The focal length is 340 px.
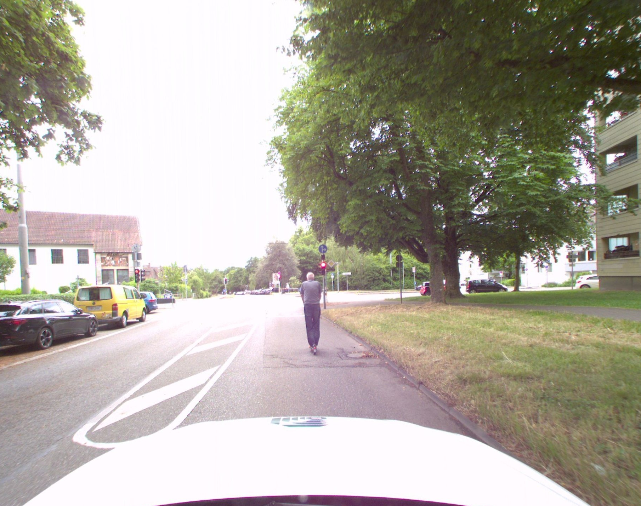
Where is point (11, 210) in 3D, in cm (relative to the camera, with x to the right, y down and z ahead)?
(-899, -123, 944)

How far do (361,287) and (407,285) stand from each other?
709 cm

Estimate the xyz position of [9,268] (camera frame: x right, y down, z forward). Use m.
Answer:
(-19.86, 0.95, 20.35)

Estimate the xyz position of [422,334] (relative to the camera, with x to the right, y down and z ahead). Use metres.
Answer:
(2.30, 1.86, 7.94)

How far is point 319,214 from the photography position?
1898 centimetres

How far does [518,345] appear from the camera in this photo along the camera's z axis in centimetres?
612

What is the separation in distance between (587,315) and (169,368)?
1127cm

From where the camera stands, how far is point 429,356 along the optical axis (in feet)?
19.9

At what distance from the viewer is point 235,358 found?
7.20 meters

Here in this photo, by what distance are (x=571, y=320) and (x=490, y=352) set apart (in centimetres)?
480

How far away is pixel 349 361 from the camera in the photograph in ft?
22.7

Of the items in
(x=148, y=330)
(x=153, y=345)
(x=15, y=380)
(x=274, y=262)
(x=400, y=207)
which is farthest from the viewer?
(x=274, y=262)

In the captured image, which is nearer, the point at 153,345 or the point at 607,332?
the point at 607,332

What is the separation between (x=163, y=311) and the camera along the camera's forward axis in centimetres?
2533

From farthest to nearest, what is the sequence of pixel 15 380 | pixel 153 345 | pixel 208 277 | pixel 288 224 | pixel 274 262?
pixel 208 277
pixel 274 262
pixel 288 224
pixel 153 345
pixel 15 380

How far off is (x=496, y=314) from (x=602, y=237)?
1724cm

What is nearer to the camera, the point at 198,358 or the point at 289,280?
the point at 198,358

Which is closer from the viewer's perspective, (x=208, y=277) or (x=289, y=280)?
(x=289, y=280)

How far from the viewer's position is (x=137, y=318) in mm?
17025

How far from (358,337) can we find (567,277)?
48.0 metres

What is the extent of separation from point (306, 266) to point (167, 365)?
213 ft

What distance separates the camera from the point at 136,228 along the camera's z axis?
56300mm

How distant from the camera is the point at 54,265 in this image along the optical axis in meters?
47.3
